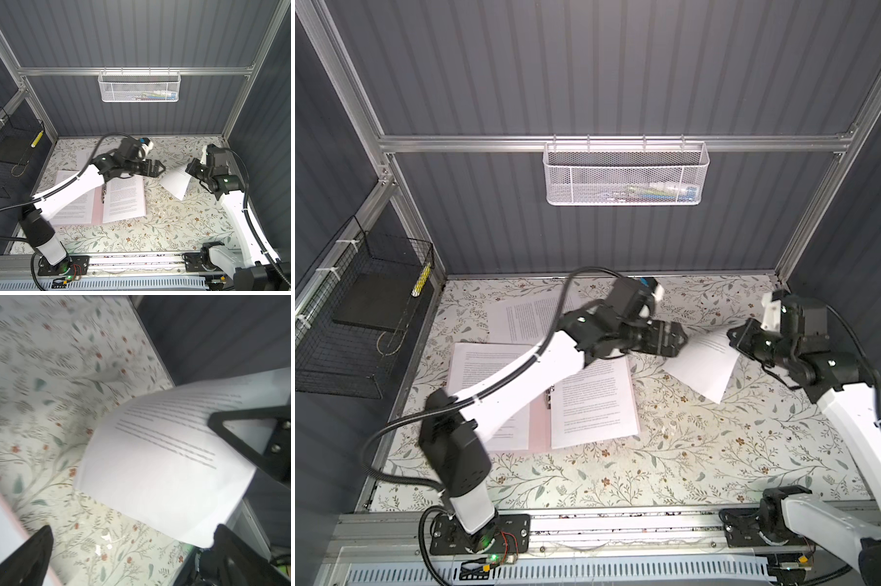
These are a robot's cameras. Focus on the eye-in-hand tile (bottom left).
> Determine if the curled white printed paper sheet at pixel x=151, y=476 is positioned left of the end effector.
Nope
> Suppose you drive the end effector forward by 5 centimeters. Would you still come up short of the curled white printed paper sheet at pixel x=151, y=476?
Yep
